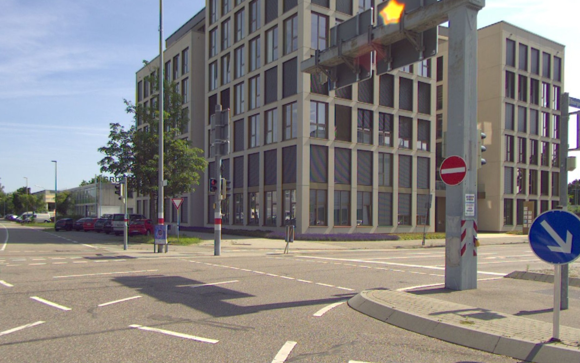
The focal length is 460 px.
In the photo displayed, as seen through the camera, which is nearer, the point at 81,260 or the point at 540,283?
the point at 540,283

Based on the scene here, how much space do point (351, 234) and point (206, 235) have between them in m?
11.0

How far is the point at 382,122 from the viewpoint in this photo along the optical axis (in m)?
44.2

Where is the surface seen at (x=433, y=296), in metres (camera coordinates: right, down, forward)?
(2.25, 1.77, 7.50)

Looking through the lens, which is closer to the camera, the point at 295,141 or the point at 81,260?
the point at 81,260

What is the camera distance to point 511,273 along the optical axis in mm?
12176

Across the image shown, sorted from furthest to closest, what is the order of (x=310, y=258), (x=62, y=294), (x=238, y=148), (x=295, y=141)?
(x=238, y=148), (x=295, y=141), (x=310, y=258), (x=62, y=294)

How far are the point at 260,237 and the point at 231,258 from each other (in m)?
16.1

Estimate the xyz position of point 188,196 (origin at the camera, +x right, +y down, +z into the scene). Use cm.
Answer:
(-1216, 172, 5367)

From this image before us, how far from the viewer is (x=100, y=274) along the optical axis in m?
10.1

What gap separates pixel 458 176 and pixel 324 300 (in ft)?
13.2

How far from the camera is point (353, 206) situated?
41129 mm

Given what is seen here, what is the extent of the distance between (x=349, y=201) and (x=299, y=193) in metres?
5.61

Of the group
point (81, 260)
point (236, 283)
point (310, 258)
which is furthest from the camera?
point (310, 258)

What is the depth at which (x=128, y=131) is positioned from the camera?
31.2m

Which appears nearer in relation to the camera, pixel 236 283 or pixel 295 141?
pixel 236 283

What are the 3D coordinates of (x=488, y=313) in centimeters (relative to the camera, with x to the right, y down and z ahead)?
(263, 171, 640)

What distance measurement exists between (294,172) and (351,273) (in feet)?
87.7

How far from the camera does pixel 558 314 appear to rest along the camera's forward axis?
736 cm

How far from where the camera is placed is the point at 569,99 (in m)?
8.59

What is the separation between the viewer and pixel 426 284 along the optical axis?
982cm

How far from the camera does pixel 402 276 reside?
10972 mm

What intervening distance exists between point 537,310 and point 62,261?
12.3m
